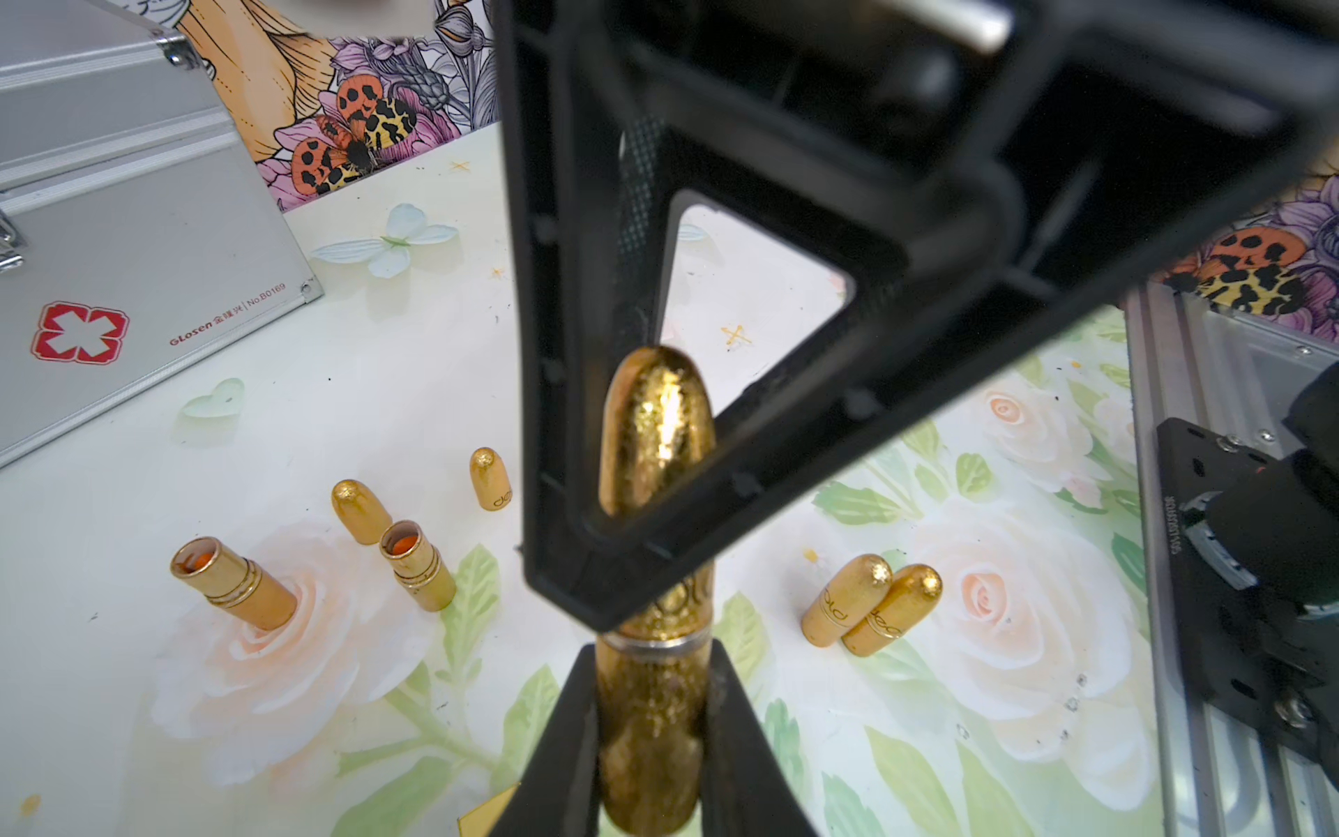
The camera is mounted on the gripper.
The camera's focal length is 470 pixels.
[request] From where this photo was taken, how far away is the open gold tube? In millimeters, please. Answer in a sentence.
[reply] The distance from the camera to the open gold tube comes out to 202 millimeters.
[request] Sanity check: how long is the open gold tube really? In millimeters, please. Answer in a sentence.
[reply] The longest measurement of the open gold tube is around 59 millimeters.
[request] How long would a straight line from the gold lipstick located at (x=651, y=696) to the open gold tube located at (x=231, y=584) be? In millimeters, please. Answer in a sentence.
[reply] Taking depth into account, the gold lipstick and the open gold tube are 221 millimeters apart.
